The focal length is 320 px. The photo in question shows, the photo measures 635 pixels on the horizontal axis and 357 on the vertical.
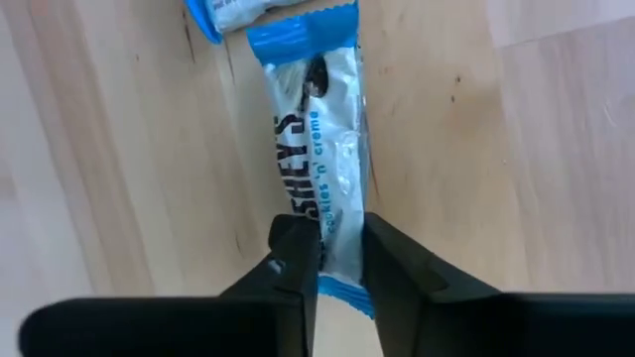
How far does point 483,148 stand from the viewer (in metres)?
0.10

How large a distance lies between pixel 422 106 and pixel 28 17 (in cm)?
13.6

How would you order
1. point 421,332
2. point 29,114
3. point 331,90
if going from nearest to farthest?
1. point 421,332
2. point 331,90
3. point 29,114

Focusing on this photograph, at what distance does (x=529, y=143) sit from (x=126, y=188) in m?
0.14

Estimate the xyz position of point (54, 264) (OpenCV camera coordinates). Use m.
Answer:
(-0.099, 0.032, 0.120)

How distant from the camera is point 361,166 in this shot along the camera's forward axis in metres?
0.10

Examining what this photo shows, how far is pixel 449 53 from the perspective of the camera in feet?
0.33

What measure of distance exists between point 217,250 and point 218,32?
0.239 feet

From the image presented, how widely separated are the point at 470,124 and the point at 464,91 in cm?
1.1

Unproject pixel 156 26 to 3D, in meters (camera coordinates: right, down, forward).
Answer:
(-0.053, -0.050, 0.106)

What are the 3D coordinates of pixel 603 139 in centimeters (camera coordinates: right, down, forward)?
(9.1, -1.2, 10.1)

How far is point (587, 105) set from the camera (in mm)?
100

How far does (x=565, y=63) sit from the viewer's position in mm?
99

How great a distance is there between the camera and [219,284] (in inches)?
4.57

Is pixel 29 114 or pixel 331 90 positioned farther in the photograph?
pixel 29 114

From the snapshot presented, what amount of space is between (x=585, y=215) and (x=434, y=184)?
5.0 cm

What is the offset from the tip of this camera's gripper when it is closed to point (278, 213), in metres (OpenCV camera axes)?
(-0.024, -0.006, 0.002)

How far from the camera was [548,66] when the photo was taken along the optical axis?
0.326 feet

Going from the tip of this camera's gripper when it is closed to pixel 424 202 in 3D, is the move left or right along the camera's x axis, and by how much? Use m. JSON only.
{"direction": "right", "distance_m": 0.025}

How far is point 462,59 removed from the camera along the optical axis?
0.331 feet

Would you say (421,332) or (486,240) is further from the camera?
(486,240)

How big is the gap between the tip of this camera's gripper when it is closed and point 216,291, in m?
0.05

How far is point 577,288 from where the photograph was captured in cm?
10.7

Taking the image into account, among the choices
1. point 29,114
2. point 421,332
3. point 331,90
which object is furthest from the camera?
point 29,114

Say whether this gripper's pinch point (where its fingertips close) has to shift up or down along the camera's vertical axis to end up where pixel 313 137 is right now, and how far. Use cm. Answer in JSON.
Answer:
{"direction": "up", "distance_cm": 3.0}

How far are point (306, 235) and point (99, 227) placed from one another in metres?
0.08
